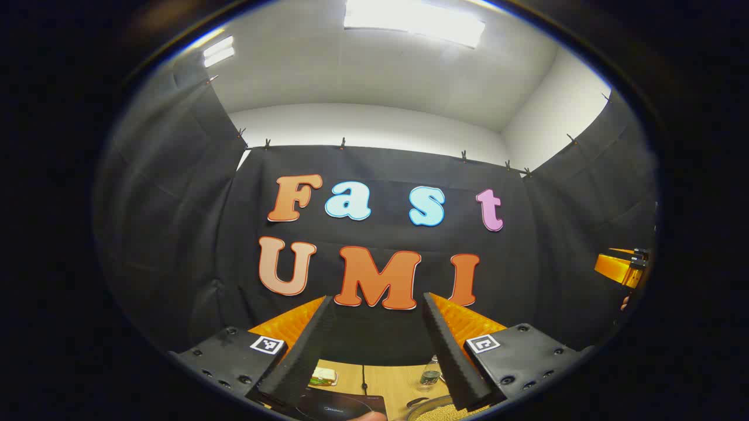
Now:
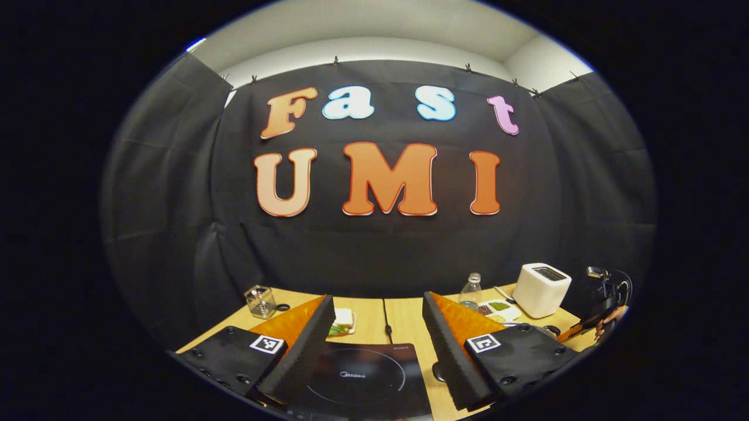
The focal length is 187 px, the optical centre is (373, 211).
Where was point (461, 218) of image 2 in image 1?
hidden
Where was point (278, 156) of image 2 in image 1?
[282, 243]
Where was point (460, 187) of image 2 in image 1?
[439, 287]
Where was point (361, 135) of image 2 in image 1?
[356, 238]
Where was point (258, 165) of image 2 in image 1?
[262, 245]
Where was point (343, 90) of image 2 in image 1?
[346, 185]
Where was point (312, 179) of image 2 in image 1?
[309, 271]
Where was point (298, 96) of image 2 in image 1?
[305, 182]
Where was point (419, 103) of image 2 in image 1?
[411, 207]
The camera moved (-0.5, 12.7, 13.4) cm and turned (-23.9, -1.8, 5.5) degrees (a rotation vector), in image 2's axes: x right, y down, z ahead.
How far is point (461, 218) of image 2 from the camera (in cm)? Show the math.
Same point in image 1: hidden, so can't triangulate
Depth by eye ≈ 68.7 cm
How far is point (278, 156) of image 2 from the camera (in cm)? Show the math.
Same point in image 1: (282, 243)
Lens distortion: too large to triangulate
Depth by eye ≈ 71.1 cm
